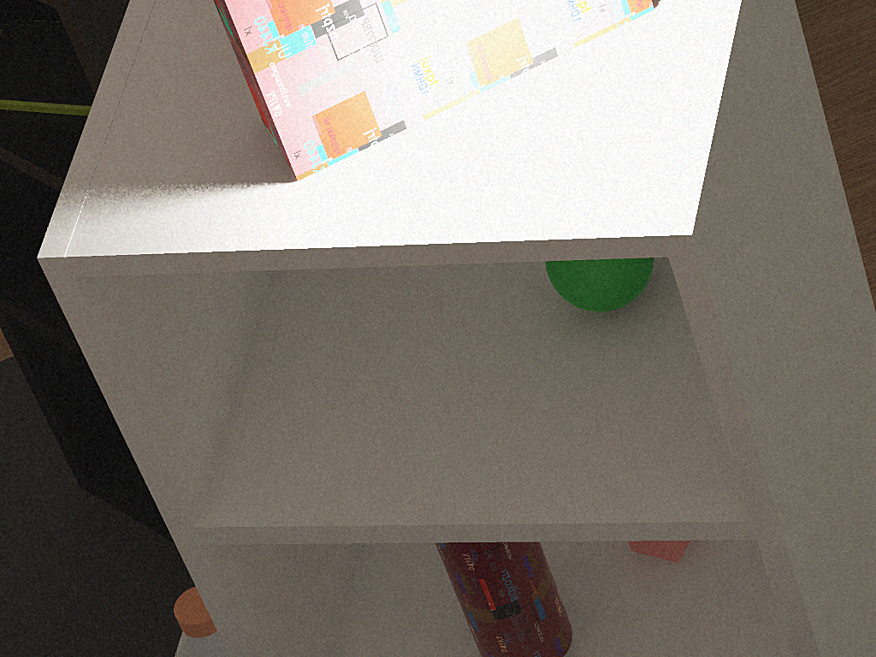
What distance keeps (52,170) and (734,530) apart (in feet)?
1.808

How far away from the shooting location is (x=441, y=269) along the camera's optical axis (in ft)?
6.659

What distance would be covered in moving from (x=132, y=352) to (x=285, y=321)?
0.171 metres

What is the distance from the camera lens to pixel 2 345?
403.5cm

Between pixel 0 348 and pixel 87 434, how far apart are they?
4.908 ft

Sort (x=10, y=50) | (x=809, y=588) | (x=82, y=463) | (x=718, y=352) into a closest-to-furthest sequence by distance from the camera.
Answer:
(x=718, y=352)
(x=809, y=588)
(x=10, y=50)
(x=82, y=463)

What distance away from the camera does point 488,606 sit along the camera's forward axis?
2.040 m

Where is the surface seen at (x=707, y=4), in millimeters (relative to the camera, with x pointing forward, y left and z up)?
(1808, -129, 155)

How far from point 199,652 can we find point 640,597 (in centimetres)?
31.7

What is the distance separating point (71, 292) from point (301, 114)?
149mm

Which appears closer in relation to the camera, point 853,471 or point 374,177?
point 374,177

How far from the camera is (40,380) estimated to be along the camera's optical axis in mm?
2502

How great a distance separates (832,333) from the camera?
197.1 centimetres

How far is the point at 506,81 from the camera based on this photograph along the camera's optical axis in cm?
180.8

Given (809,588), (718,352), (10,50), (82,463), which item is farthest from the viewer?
(82,463)

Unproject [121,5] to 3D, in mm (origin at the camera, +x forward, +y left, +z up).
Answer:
(2052, 172, 176)

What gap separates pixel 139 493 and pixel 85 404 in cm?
7.1

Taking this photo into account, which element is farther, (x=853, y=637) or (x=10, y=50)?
(x=10, y=50)

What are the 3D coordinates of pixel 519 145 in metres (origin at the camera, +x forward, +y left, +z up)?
(1.776, -0.038, 0.086)

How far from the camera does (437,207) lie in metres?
1.761

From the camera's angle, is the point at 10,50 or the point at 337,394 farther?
the point at 10,50

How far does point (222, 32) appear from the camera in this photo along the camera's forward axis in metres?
1.889

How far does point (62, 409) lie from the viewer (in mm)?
2528
